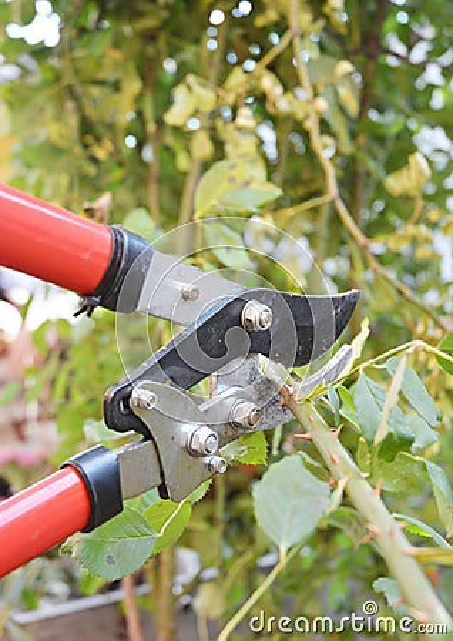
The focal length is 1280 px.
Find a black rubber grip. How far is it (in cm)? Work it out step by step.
Location: (124, 268)
Opposite edges: (114, 311), (134, 234)
Apparent span = √((134 - 114)² + (311 - 234)²) = 80 px
True span ≈ 3.8 cm
Distance = focal length · true span / apparent span = 1280 · 3.8 / 80 = 60.8 cm
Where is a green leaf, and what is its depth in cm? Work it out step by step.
Location: (289, 502)
Opposite edges: (282, 550), (297, 456)
Apparent span = √((297 - 282)² + (550 - 456)²) = 95 px
True span ≈ 4.1 cm
Distance = focal length · true span / apparent span = 1280 · 4.1 / 95 = 55.2 cm
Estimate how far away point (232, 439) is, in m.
0.629
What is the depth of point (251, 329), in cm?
61.9
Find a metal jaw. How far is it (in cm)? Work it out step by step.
Location: (204, 355)
Opposite edges: (121, 483), (281, 292)
Apparent span = √((281 - 121)² + (483 - 292)²) = 249 px
True span ≈ 12.0 cm
Distance = focal length · true span / apparent span = 1280 · 12.0 / 249 = 61.7 cm
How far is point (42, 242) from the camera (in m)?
0.588
